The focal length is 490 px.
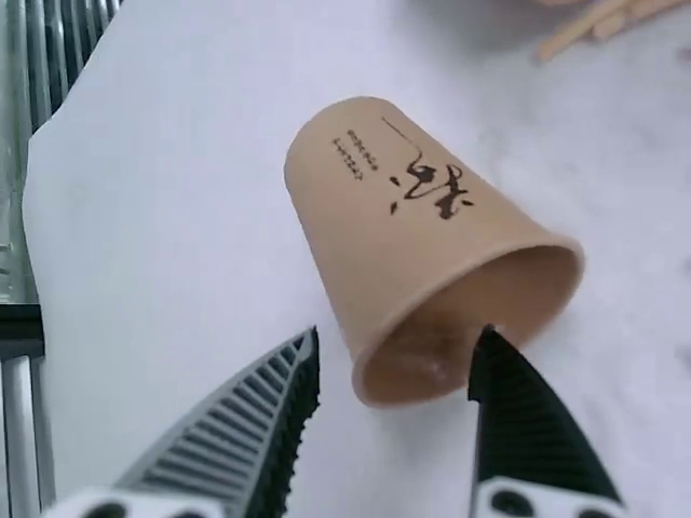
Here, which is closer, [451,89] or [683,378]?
[683,378]

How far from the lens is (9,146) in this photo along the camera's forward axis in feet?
1.95

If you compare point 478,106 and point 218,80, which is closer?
point 478,106

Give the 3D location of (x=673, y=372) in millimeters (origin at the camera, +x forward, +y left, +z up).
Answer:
(144, -97, -33)

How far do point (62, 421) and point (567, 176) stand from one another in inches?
17.81

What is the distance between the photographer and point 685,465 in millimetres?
140

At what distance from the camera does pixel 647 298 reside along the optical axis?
0.493 ft

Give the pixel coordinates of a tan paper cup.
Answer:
[432,270]

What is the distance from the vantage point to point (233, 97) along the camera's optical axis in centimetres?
29.8

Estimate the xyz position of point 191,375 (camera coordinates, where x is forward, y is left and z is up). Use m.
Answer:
(0.307, 0.097, -0.072)

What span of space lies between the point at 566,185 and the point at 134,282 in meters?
0.31

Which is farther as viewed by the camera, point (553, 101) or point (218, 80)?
point (218, 80)

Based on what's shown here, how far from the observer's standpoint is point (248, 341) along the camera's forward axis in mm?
272

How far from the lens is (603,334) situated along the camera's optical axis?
157 mm

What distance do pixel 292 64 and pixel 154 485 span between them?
0.23 m

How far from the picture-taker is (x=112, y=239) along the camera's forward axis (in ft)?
1.29

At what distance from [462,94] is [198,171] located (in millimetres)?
188

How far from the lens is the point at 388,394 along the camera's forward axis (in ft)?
0.46
